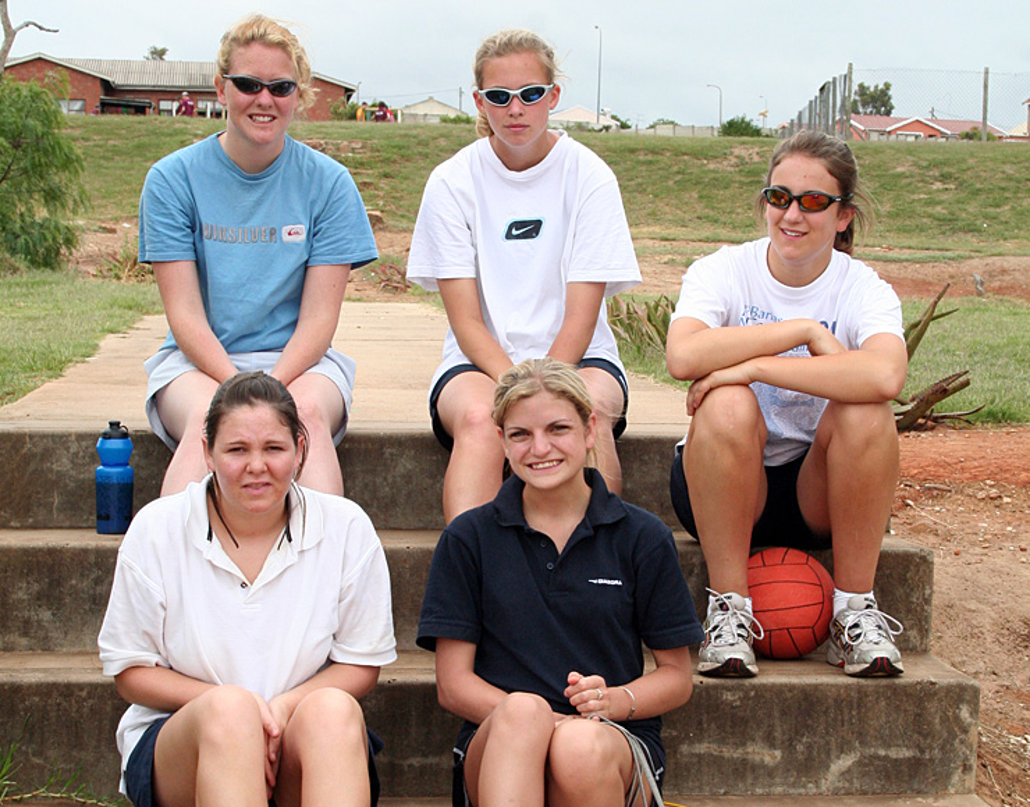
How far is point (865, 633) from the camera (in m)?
2.928
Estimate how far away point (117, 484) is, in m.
3.223
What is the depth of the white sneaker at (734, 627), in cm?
290.4
